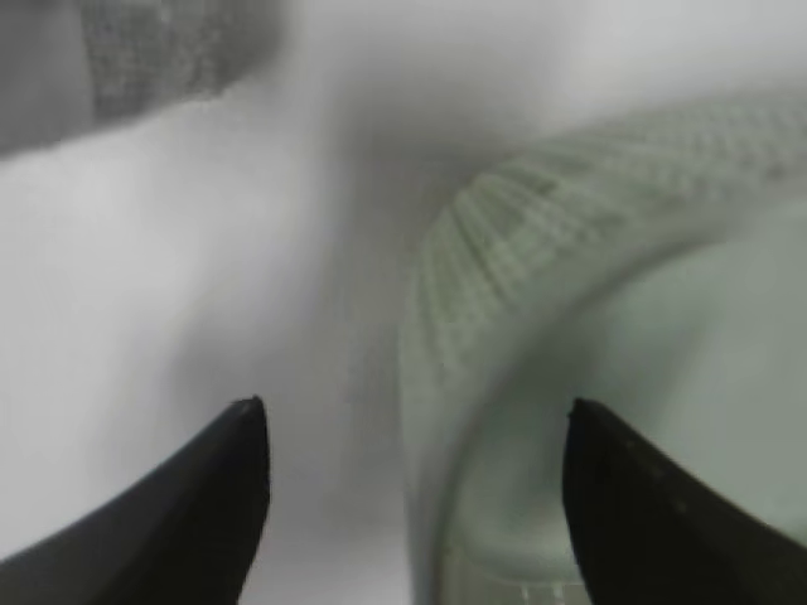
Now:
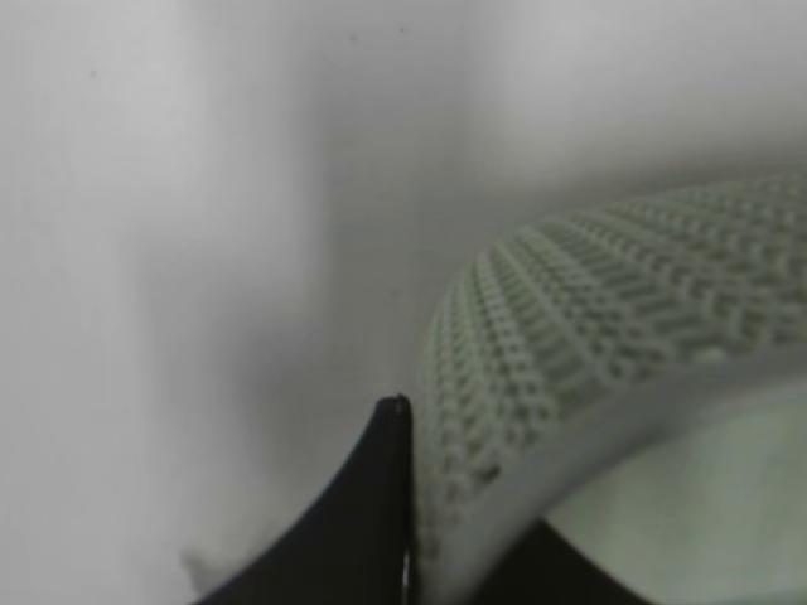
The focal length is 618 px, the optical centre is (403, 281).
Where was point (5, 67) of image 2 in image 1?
[21, 323]
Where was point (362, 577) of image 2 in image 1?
on the gripper
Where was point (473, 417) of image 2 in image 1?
moved
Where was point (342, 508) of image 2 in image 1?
on the gripper
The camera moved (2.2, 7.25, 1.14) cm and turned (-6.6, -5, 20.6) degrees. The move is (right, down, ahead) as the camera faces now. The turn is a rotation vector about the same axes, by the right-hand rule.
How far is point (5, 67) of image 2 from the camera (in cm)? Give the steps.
Match in image 1: (21, 323)
Lens distortion: small
With the camera's turn undone = (21, 323) rotated by (6.6, 5, -20.6) degrees = (119, 368)
Parallax in y = 368 − 67 = 301 px
Pixels from centre = 368 − 281 = 87 px
Depth = (focal length × move down − pixels from centre × move ahead) / parallax = (618 × 7.25 − 87 × 1.14) / 301 = (4480.5 − 99.18) / 301 = 4381.32 / 301 = 14.6 cm
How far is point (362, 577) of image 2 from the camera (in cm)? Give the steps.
Match in image 1: it moves with the camera, so can't triangulate
Depth ≈ 6.5 cm
